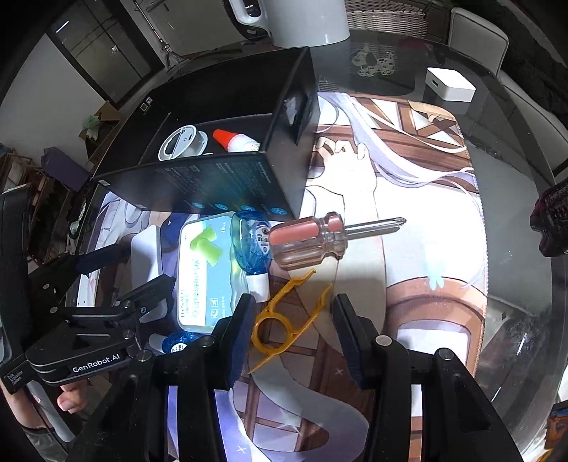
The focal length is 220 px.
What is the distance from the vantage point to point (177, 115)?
0.642 feet

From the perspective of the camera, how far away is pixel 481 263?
114 millimetres

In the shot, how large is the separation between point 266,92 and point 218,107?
5.8 centimetres

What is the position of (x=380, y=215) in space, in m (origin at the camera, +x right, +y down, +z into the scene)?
(0.058, -0.021, 0.139)

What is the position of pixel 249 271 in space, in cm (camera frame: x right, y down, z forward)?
(-2.7, 1.5, 12.9)

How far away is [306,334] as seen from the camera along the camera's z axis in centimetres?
12.7

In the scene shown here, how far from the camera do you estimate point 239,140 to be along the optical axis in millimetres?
156

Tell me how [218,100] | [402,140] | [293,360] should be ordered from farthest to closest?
[218,100], [402,140], [293,360]

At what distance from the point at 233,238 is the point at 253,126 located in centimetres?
12.2

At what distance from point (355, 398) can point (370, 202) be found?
132mm

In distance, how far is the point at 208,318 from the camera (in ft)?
0.41

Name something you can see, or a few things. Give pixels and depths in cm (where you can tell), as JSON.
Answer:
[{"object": "printed mat", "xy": [419, 270], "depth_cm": 12.4}, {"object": "blue tape dispenser", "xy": [249, 242], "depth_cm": 12.8}, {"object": "red-capped bottle", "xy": [234, 140], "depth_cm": 15.7}, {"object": "clear-handled screwdriver", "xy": [320, 235]}]

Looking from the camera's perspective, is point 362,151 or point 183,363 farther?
point 362,151

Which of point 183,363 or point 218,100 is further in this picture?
point 218,100

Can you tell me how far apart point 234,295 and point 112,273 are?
0.565 feet

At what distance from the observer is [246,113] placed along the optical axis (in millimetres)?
189

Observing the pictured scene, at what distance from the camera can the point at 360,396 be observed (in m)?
0.11

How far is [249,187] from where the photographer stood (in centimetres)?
11.1
